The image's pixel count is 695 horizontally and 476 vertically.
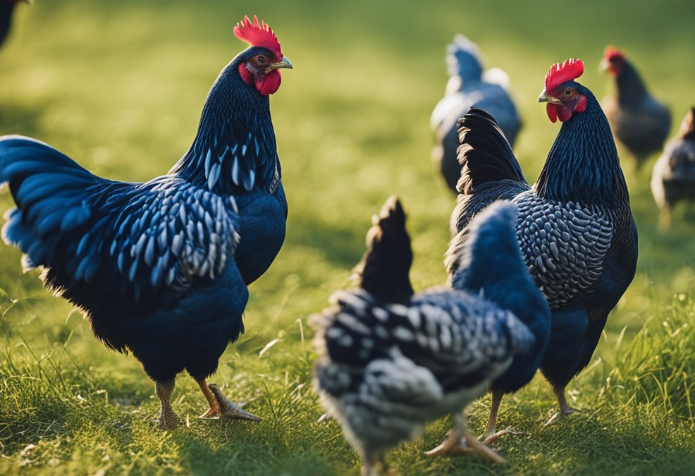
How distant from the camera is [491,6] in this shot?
15.0 metres

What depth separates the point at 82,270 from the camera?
3.75 m

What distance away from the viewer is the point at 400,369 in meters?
2.97

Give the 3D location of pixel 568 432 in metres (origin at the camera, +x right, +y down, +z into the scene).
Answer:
(1.29, 1.13, 4.02)

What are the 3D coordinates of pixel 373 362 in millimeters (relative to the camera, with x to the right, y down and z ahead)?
(112, 539, 3035)

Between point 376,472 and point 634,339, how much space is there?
7.38 feet

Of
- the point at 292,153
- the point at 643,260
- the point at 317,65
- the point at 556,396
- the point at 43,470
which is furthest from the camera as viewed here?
the point at 317,65

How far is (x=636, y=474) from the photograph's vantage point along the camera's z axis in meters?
3.60

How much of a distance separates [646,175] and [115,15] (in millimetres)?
10935

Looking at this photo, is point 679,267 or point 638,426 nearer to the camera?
point 638,426

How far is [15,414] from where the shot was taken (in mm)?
4118

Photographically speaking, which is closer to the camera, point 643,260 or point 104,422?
point 104,422

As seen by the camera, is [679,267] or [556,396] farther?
[679,267]

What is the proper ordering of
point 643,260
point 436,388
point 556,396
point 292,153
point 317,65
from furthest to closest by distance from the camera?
point 317,65, point 292,153, point 643,260, point 556,396, point 436,388

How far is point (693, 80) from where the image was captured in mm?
11385

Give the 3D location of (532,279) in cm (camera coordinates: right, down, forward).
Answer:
(97, 22, 366)

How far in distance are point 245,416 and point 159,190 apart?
4.66 ft

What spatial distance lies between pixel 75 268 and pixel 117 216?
1.15ft

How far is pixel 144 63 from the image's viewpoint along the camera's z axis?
41.4 ft

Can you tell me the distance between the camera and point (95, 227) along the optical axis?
3838 mm

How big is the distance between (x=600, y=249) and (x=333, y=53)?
9798 mm

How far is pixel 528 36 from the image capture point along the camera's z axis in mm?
13446

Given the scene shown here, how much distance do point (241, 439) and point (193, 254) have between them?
43.8 inches
